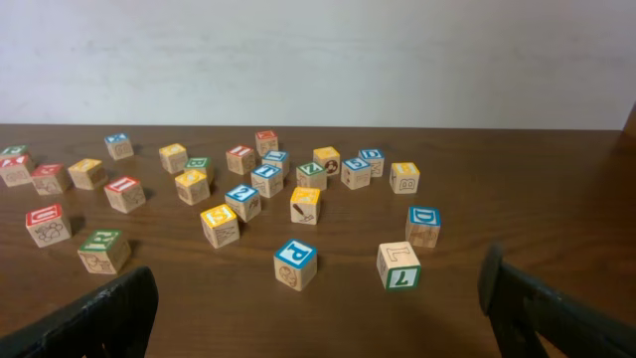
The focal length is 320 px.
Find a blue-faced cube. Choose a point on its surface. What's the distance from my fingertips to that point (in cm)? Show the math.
Where the fingertips would meet: at (314, 296), depth ≈ 9.5 cm
Blue-faced cube: at (296, 255), depth ≈ 29.0 cm
Ahead = object depth - fingertip depth = 29.0 - 9.5 = 19.5 cm
Right of the fingertips ≈ -1.6 cm
Down from the fingertips ≈ 3.5 cm
Distance = sqrt(ahead^2 + right^2 + down^2) = sqrt(19.5^2 + (-1.6)^2 + 3.5^2) = 19.9 cm
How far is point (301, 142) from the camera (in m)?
0.560
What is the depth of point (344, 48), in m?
0.544
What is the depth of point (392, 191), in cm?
42.9
